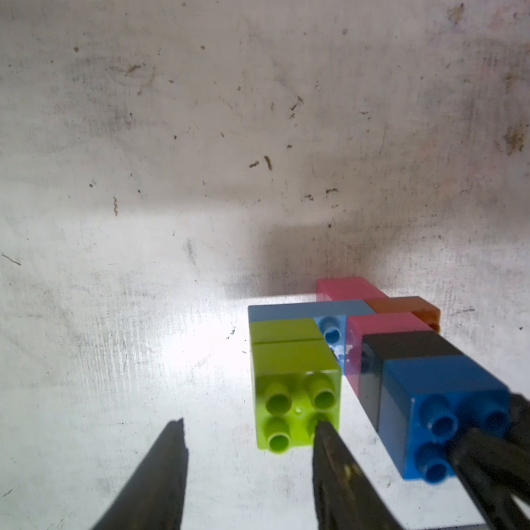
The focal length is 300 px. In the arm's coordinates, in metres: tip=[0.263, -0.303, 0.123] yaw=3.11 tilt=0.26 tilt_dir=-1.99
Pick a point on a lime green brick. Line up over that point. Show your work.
Lime green brick: pixel (294, 370)
Where the gripper would land: (245, 401)
Error right in the image ~ 0.019 m
Error up in the image ~ 0.011 m
Image right, in the arm's axes = (cos(yaw), sin(yaw)) = (cos(3.11), sin(3.11)) = (-1.000, 0.032)
Image up, in the arm's axes = (-sin(yaw), cos(yaw)) = (-0.032, -1.000)
Move = error right * image right + error up * image up = 0.019 * (-1.000, 0.032) + 0.011 * (-0.032, -1.000) = (-0.019, -0.010) m
Target = tip + move = (0.263, -0.303) + (-0.019, -0.010) = (0.244, -0.313) m
Distance to move = sqrt((-0.019)**2 + (-0.010)**2) = 0.021 m
Lined up before the move (within 0.02 m)? 0.021 >= 0.02, so no
